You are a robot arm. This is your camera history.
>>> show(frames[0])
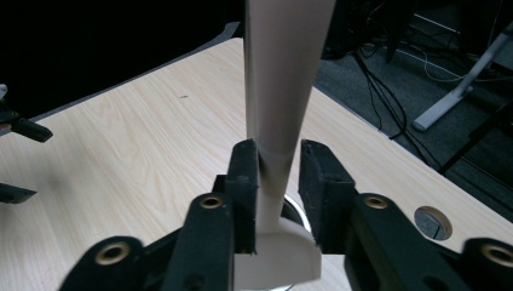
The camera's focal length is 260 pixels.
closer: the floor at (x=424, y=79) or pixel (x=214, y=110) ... Pixel (x=214, y=110).
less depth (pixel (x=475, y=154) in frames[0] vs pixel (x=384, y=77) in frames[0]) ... Pixel (x=475, y=154) in frames[0].
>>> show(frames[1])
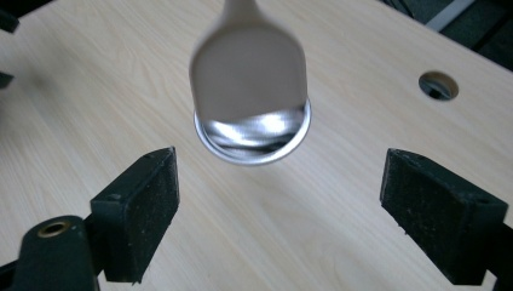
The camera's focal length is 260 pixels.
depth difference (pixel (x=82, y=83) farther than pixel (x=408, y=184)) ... 11.4 inches.
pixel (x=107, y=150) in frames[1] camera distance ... 12.8 inches.
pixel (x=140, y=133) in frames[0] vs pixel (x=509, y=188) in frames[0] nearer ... Pixel (x=140, y=133) in frames[0].
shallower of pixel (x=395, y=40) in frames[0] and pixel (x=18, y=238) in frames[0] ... Pixel (x=18, y=238) in frames[0].
